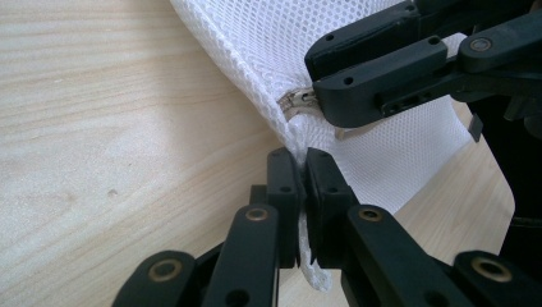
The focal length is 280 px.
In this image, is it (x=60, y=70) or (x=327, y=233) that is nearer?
(x=327, y=233)

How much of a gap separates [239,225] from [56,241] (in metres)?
0.09

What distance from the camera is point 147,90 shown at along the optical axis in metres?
0.14

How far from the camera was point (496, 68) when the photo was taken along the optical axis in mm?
75

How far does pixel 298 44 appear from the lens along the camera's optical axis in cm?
17.7

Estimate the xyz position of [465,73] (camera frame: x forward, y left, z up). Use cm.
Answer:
(7.8, -5.6, 2.2)

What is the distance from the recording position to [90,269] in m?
0.11

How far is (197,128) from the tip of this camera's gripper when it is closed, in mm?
65

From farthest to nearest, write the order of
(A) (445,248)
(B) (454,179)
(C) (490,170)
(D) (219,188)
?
1. (C) (490,170)
2. (B) (454,179)
3. (A) (445,248)
4. (D) (219,188)

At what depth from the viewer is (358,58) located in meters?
0.10

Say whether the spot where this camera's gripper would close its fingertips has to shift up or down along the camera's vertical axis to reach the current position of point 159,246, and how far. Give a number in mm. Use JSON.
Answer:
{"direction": "down", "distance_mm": 36}

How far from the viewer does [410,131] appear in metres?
0.21

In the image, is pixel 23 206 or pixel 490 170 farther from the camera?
pixel 490 170

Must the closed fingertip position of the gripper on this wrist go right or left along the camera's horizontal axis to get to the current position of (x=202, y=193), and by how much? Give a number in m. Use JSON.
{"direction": "left", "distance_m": 0.045}

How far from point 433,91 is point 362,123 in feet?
0.08

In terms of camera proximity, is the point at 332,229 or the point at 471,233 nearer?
the point at 332,229

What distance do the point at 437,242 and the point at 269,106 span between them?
23.0cm

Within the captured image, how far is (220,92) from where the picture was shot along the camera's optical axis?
162 mm

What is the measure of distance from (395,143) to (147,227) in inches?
7.01

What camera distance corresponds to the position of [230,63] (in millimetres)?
102

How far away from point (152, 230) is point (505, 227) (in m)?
0.40

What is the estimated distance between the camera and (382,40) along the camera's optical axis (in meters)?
0.09

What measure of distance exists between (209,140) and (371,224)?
0.11 meters

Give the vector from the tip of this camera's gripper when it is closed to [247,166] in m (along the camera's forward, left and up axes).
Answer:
(0.047, 0.024, -0.001)

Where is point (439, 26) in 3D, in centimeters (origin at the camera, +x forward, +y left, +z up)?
(9.5, -5.9, 4.4)

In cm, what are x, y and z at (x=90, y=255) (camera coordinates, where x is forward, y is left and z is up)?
(11.1, 7.3, -4.1)

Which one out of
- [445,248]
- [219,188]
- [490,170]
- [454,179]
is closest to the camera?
[219,188]
